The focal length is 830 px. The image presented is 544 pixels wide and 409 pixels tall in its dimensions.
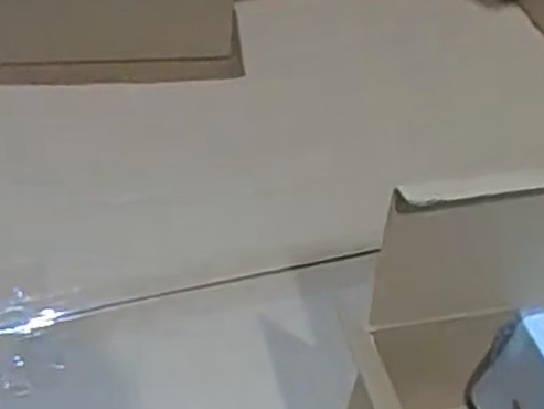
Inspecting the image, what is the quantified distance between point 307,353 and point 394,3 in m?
0.387

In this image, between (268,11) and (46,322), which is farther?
(268,11)

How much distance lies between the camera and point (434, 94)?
773 mm

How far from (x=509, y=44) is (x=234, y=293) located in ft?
1.220

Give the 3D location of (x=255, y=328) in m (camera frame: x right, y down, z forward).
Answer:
(-0.011, 0.078, 0.525)

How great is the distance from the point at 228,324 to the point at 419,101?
341 mm

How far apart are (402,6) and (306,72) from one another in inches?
4.11

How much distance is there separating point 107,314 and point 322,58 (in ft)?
1.164

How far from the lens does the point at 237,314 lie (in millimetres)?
532

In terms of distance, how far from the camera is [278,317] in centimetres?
53.3

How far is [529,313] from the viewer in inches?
17.30

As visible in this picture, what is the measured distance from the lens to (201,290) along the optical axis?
543 mm

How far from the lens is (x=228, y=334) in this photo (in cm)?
52.1

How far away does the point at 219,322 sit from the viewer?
526 mm

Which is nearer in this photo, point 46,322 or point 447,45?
point 46,322

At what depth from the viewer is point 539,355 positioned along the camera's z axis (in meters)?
0.432

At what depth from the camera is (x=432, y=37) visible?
0.770m

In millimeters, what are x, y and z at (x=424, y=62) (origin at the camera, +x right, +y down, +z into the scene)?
(134, -127, 771)

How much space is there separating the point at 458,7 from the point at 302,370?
41.2 centimetres

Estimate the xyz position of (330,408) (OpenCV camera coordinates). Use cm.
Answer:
(3.3, 11.9, 49.0)
